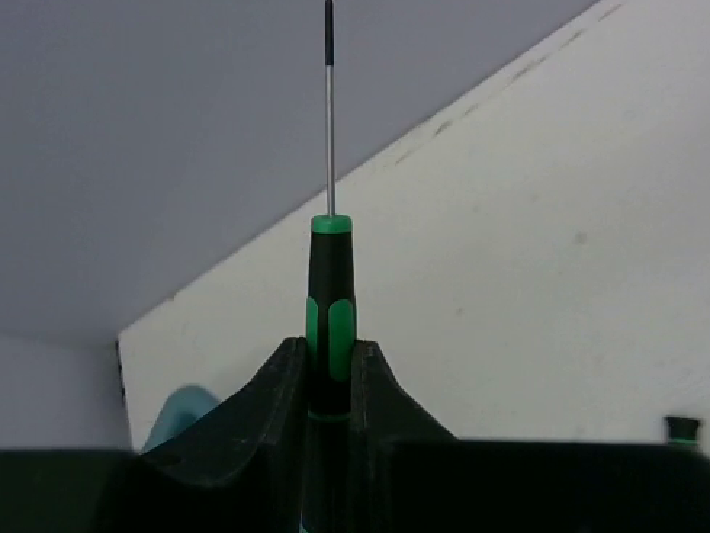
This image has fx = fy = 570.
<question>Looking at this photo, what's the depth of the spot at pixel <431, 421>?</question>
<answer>9.1 centimetres</answer>
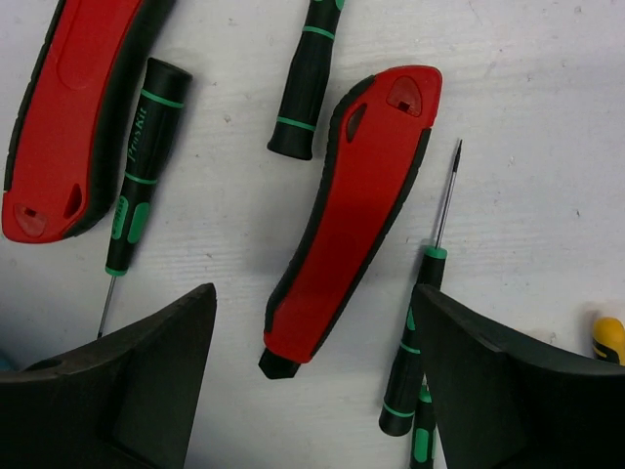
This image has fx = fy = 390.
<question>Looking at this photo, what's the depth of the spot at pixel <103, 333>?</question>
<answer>19.6 centimetres</answer>
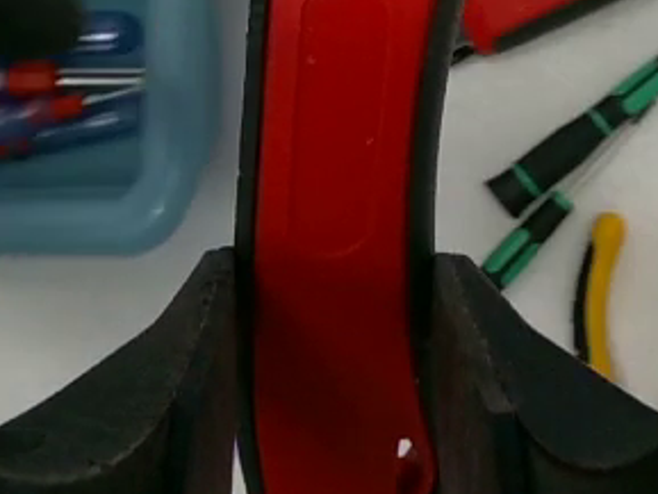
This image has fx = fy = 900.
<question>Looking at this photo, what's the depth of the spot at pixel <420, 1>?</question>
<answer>12.6 centimetres</answer>
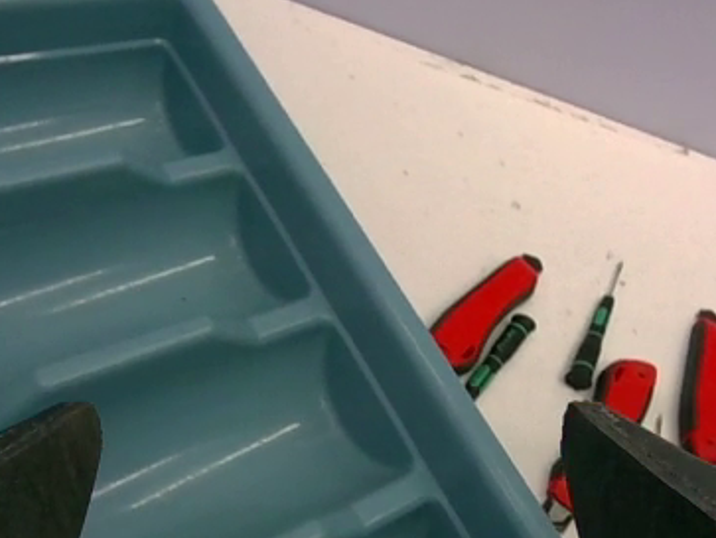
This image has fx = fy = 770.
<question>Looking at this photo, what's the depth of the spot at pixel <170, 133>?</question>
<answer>54.9 centimetres</answer>
